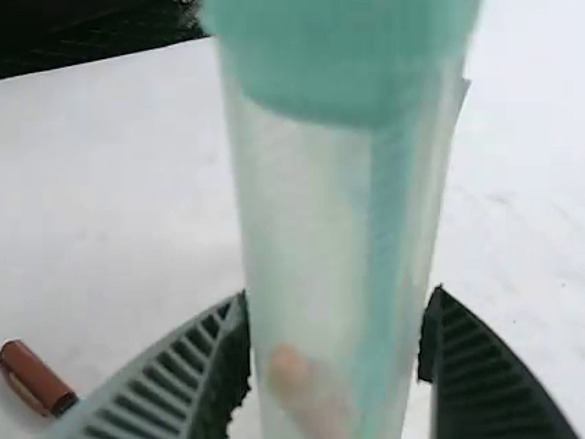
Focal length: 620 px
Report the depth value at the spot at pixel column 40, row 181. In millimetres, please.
~351 millimetres.
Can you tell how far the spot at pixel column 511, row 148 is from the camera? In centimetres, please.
~38.2 centimetres.
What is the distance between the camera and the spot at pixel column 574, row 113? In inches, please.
~16.2 inches.
